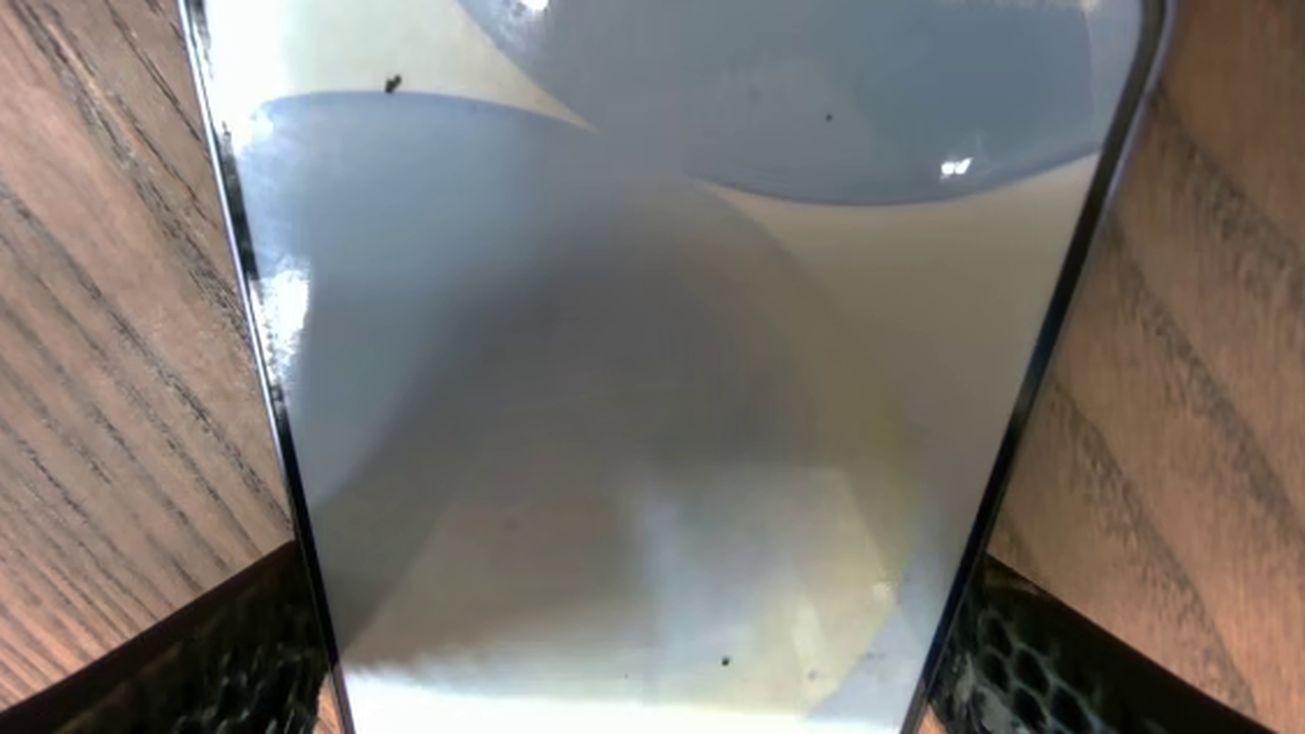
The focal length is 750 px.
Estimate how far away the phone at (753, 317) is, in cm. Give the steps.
Real size ≈ 7.6 cm
Edges: (253, 317), (1063, 317)
Size in pixels = 1063 − 253 = 810 px
Depth = focal length × real size / size in pixels = 750 × 7.6 / 810 = 7.0 cm
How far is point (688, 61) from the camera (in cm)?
6.1
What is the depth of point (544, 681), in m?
0.092
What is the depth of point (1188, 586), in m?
0.096
